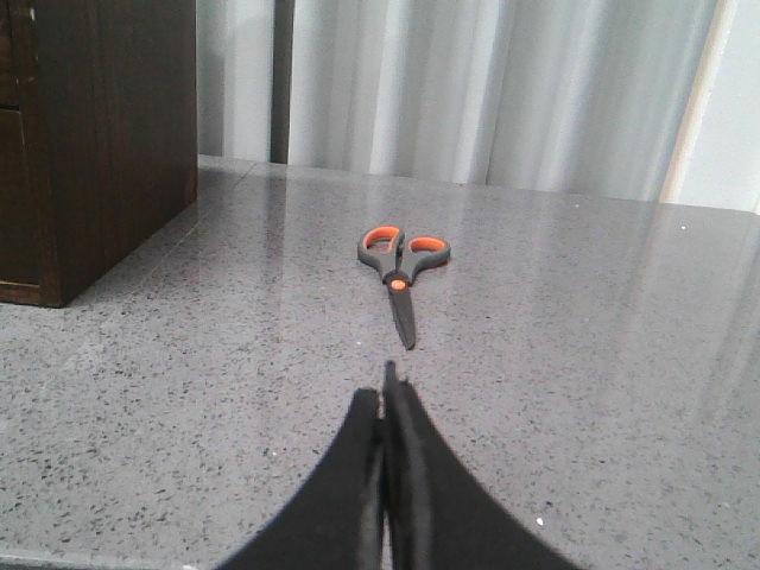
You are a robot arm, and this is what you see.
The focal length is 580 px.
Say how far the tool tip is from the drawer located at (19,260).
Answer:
30.6 cm
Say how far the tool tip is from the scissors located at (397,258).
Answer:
36.7 cm
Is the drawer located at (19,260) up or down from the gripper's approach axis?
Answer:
down
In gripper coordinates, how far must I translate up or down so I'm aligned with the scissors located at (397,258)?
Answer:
8.8 cm down
